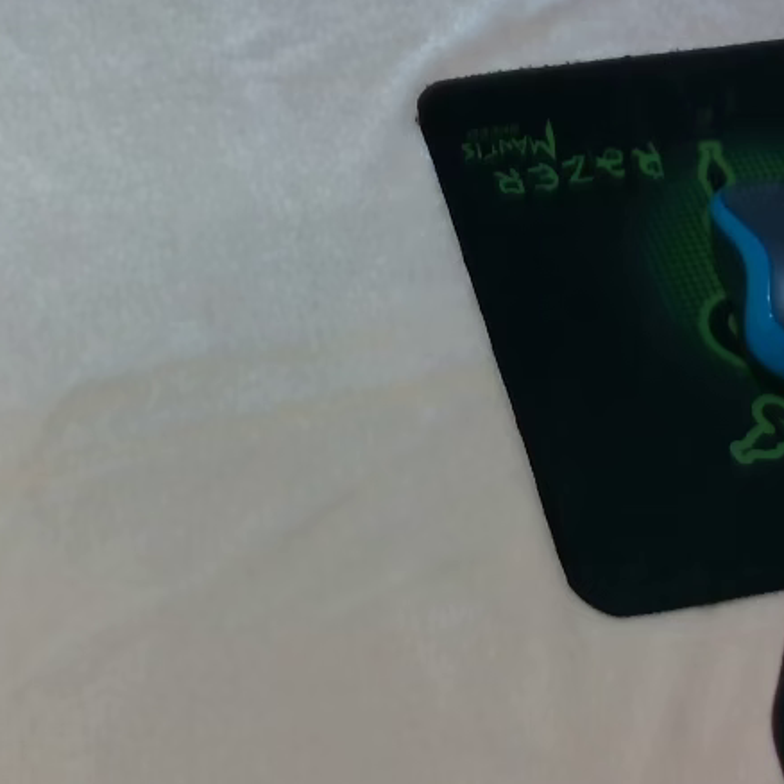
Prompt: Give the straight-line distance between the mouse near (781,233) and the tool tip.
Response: 33.9 centimeters

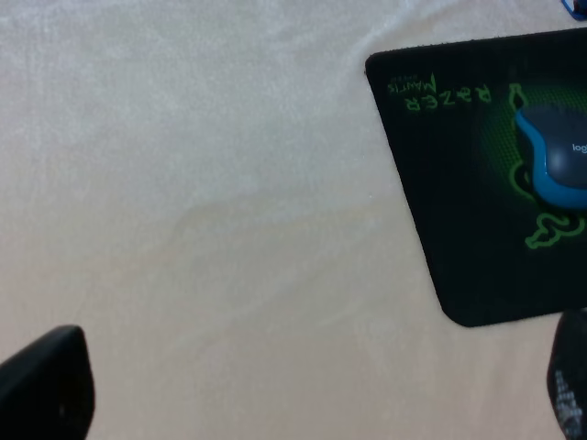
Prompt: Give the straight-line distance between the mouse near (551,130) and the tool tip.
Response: 33.9 centimeters

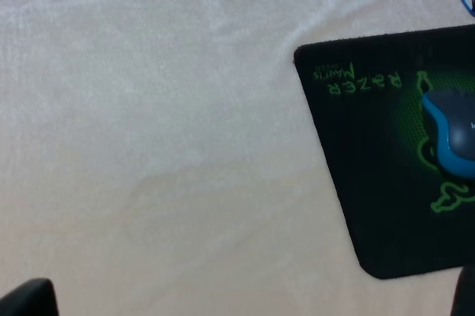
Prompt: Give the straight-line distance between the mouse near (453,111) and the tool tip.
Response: 33.9 centimeters

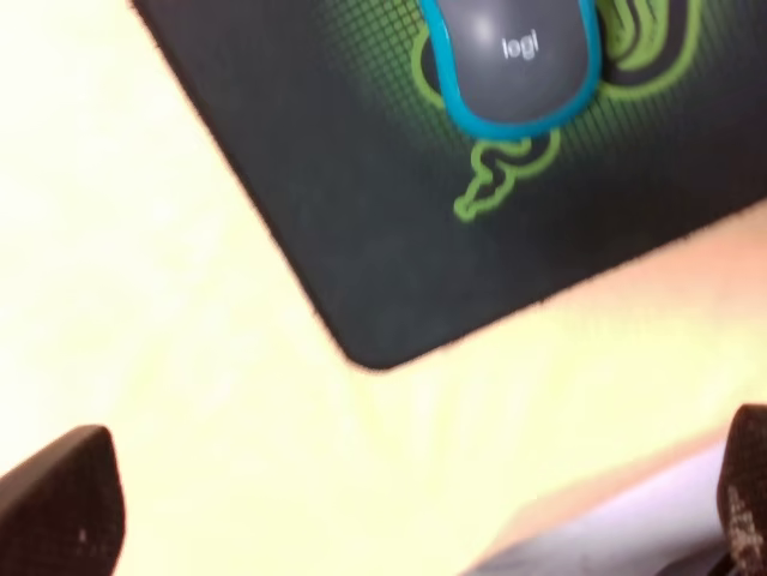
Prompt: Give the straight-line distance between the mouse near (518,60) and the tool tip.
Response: 15.4 centimeters

